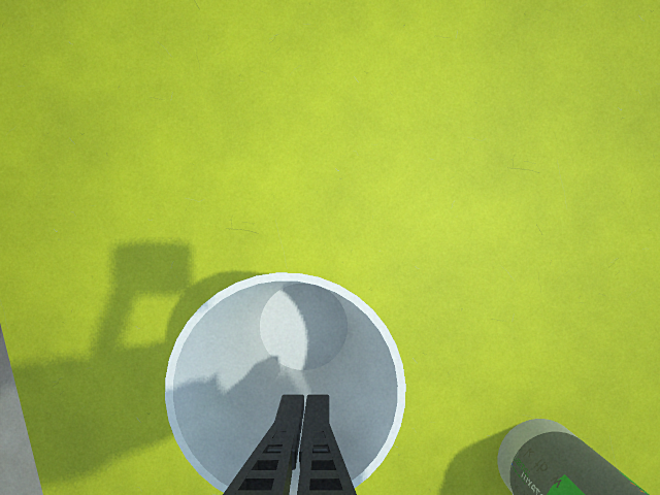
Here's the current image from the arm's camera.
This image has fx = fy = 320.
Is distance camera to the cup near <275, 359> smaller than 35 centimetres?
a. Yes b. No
a.

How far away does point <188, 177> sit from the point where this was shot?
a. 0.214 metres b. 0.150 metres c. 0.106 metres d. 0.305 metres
a.

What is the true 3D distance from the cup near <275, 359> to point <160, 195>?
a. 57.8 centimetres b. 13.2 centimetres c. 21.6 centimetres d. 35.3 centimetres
b.

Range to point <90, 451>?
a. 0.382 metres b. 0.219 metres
b.

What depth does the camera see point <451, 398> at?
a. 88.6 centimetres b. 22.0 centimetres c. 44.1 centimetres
b.

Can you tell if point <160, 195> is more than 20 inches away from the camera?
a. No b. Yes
a.

